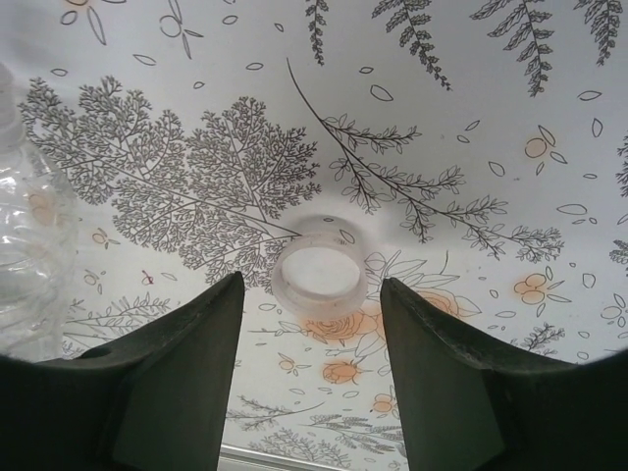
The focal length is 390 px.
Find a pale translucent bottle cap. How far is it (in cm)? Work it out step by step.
Location: (319, 284)
Opposite edges: (272, 276), (365, 276)
Apparent size = 365 - 272 = 93 px
Actual size ≈ 4.3 cm
Depth = focal length × actual size / apparent size = 390 × 4.3 / 93 = 18.0 cm
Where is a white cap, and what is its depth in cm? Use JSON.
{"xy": [12, 128], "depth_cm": 15.0}
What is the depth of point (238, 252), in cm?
17.3
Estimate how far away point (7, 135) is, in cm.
15.2
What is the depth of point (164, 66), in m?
0.132
